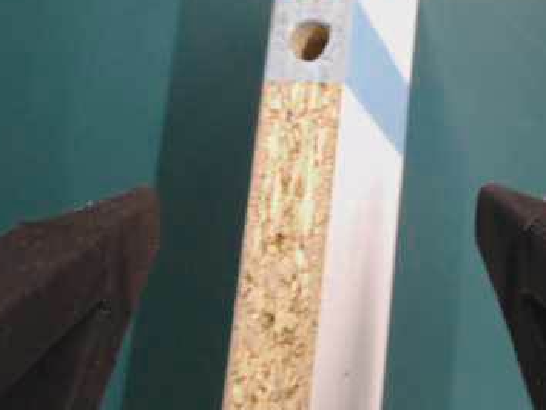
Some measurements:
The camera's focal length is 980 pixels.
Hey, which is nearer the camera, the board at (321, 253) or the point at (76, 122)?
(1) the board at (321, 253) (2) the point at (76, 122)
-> 1
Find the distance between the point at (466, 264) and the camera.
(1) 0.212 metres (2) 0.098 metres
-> 1
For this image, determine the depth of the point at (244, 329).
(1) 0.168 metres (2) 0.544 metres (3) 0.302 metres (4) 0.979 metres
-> 1
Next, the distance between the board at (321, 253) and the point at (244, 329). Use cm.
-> 1.8 centimetres.
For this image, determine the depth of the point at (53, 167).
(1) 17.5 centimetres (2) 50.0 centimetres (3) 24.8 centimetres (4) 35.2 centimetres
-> 3
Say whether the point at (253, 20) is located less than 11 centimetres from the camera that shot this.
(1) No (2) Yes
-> 1
